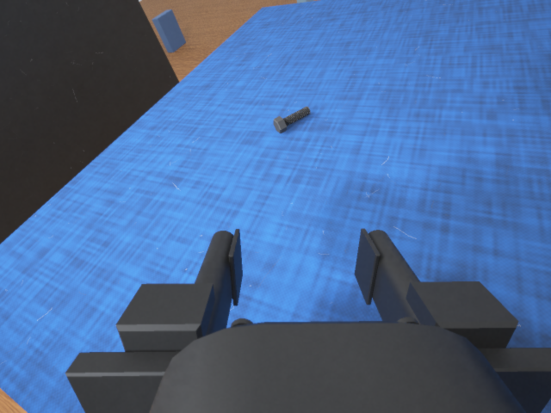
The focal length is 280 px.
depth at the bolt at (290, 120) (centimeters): 24.9
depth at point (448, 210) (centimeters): 16.4
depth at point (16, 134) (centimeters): 48.0
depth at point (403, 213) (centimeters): 17.0
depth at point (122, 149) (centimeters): 29.7
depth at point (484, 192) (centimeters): 16.7
